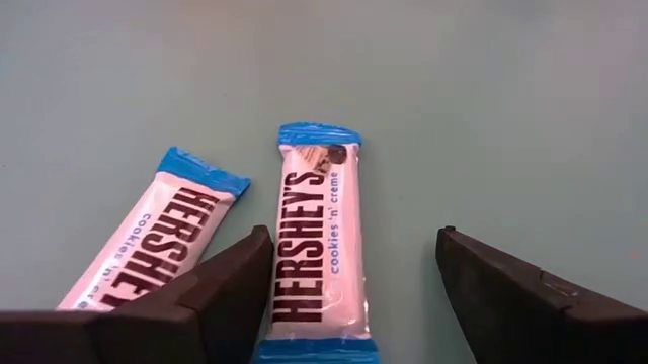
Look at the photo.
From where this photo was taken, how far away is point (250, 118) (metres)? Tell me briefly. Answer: About 0.137 m.
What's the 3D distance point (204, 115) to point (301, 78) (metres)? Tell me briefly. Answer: Around 0.048 m, point to point.
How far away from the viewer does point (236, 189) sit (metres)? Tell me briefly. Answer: Looks like 0.114 m.
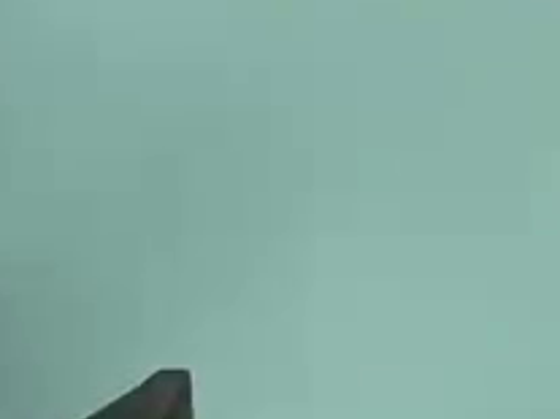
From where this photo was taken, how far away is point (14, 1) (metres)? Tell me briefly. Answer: About 0.332 m.
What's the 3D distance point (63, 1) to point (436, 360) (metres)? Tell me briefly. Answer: Around 0.204 m, point to point.
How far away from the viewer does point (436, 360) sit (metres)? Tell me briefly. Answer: Looks like 0.358 m.
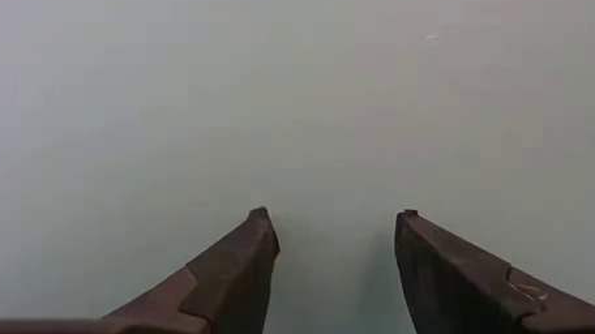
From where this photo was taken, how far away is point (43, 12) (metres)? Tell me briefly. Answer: About 0.114 m.
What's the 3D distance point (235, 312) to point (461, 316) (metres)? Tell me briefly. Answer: Around 0.038 m, point to point.
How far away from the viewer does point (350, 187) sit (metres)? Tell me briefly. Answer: Looks like 0.118 m.
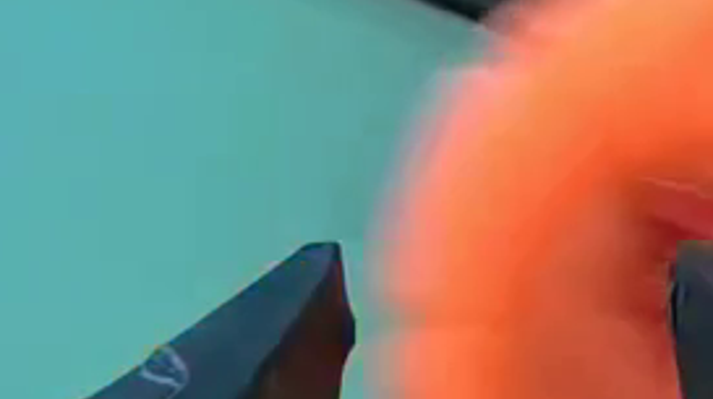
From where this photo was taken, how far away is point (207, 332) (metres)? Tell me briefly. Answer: About 0.081 m.
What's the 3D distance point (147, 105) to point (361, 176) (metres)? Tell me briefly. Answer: Around 0.091 m, point to point.
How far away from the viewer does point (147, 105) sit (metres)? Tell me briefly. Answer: Looks like 0.346 m.
